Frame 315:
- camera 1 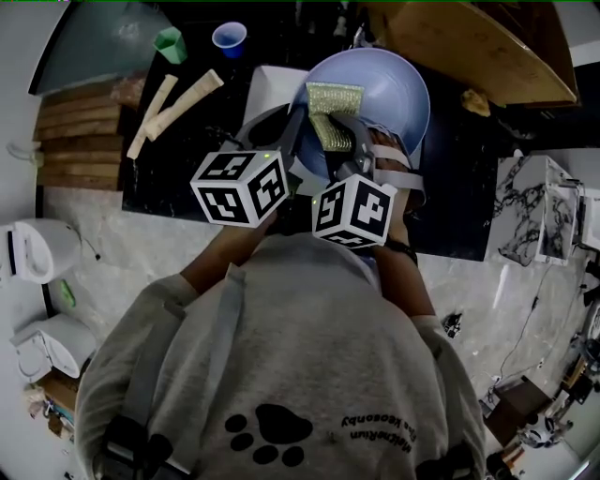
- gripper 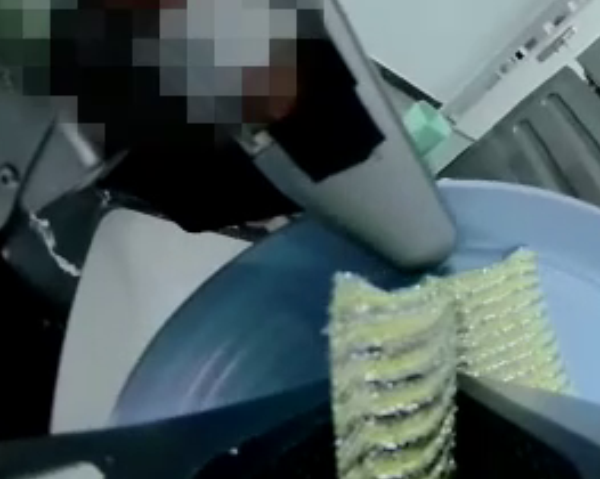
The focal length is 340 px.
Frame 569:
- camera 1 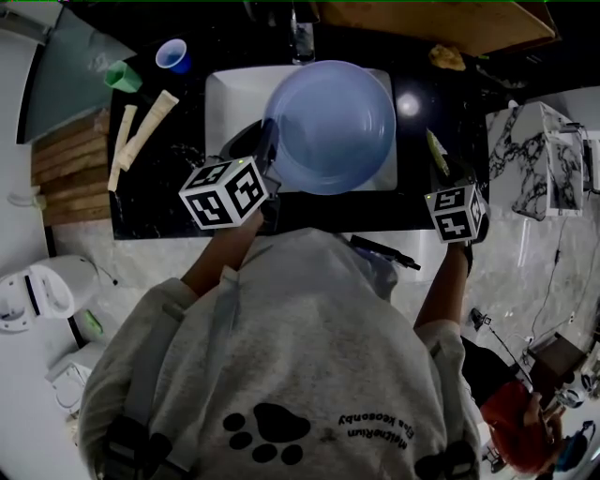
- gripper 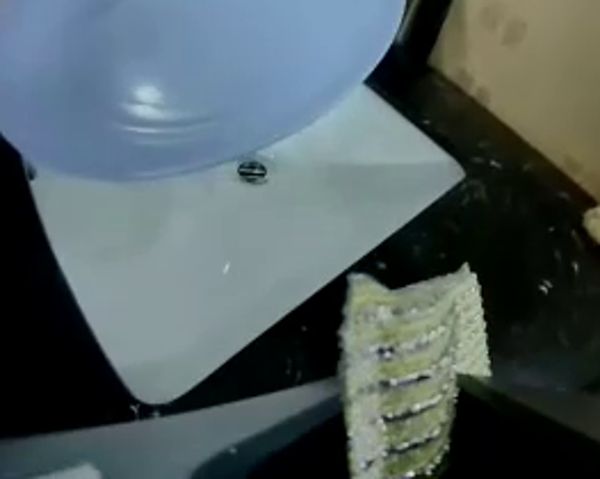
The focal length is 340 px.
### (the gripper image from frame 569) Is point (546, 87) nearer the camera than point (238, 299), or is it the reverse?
point (238, 299)

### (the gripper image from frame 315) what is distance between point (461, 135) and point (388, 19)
102 cm

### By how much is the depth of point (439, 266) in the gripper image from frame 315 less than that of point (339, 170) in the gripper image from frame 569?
16 cm

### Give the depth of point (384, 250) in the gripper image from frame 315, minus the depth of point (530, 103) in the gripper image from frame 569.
-20 cm

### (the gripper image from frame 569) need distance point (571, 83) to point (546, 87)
3 cm

